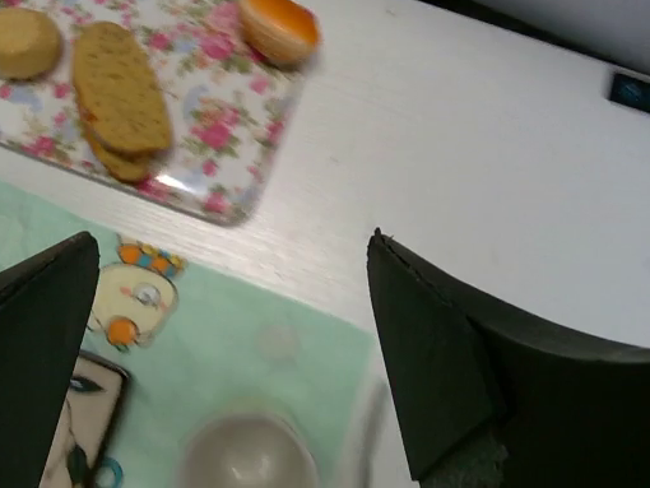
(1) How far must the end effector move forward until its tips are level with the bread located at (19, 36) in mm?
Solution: About 285 millimeters
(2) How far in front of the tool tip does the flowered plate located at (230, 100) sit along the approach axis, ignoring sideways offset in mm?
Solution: About 265 millimeters
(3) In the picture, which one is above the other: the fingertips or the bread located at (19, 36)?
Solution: The bread located at (19, 36)
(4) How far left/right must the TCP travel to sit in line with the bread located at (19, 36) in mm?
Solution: Left: 195 millimeters
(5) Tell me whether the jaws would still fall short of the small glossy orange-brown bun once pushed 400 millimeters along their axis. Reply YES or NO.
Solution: NO
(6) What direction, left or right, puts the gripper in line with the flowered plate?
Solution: Left
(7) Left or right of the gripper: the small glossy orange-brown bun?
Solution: Right
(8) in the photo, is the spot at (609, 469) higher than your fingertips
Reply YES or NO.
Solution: NO
